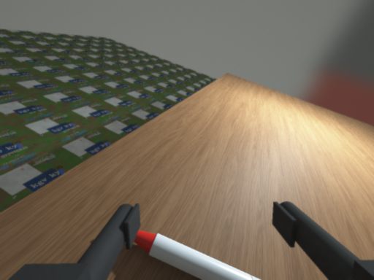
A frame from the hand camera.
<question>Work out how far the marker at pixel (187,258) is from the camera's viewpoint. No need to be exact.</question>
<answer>136 mm</answer>
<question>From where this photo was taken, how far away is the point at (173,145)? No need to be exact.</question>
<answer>283 mm</answer>
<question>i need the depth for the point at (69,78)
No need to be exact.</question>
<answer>2077 mm</answer>
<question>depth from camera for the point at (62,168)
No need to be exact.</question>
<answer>1029 mm</answer>
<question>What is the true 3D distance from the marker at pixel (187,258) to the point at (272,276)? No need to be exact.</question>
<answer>89 mm</answer>
